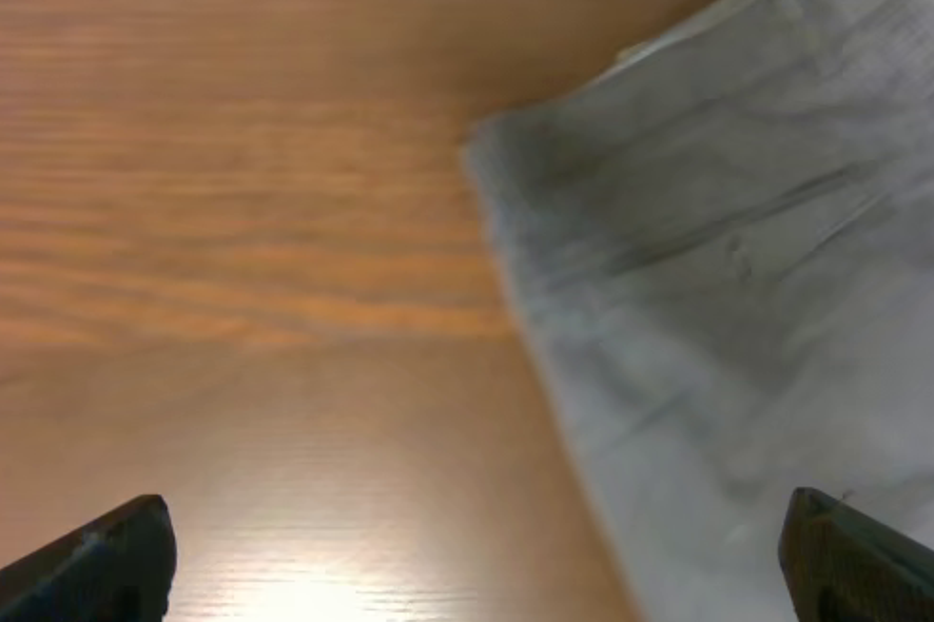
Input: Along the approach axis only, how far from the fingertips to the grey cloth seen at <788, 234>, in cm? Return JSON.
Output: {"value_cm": 21.8}
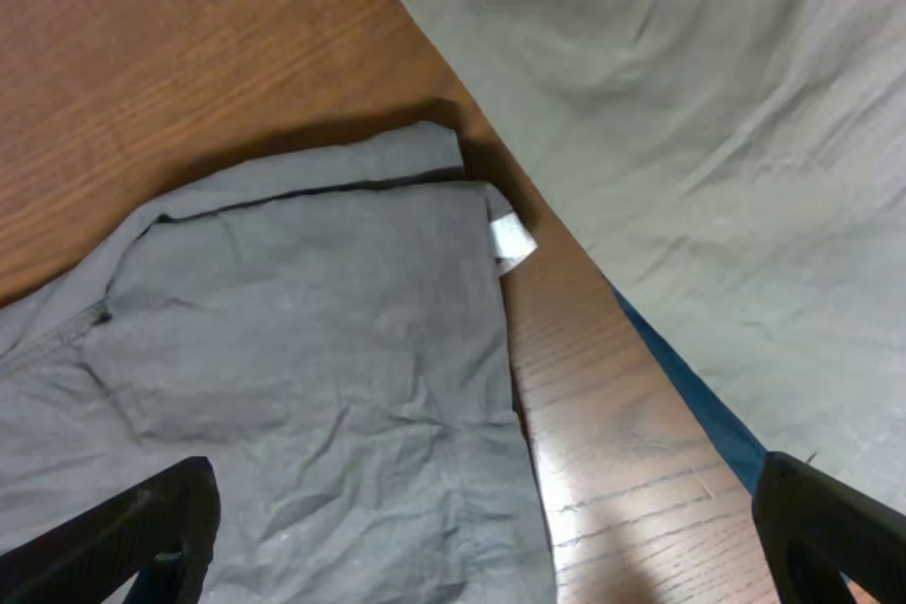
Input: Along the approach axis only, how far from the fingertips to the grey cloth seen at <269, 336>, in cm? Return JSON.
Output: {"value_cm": 22.6}
